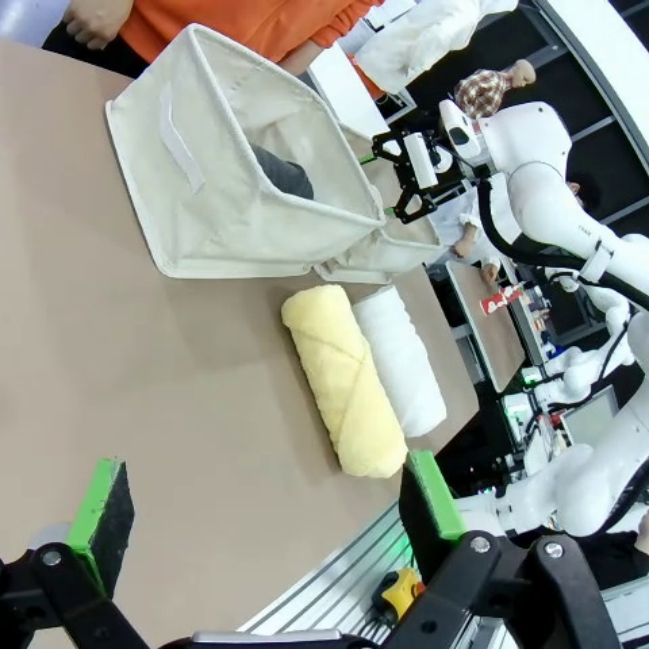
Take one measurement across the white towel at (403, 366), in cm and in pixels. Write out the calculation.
Real size ≈ 20.5 cm
Edges: (375, 294), (429, 431)
Apparent size = √((429 - 375)² + (431 - 294)²) = 147 px
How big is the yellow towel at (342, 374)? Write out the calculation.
Real size ≈ 22.0 cm
Edges: (308, 290), (383, 476)
Apparent size = √((383 - 308)² + (476 - 290)²) = 201 px
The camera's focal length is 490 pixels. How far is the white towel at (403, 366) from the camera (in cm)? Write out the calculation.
Depth = focal length · real size / apparent size = 490 · 20.5 / 147 = 68.3 cm
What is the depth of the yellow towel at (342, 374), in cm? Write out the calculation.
Depth = focal length · real size / apparent size = 490 · 22.0 / 201 = 53.6 cm
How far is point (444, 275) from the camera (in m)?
1.96
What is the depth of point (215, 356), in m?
0.46
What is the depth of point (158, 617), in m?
0.30
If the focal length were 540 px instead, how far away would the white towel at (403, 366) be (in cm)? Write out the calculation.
Depth = focal length · real size / apparent size = 540 · 20.5 / 147 = 75.3 cm
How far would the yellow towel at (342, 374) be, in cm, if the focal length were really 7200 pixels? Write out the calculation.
Depth = focal length · real size / apparent size = 7200 · 22.0 / 201 = 788.1 cm
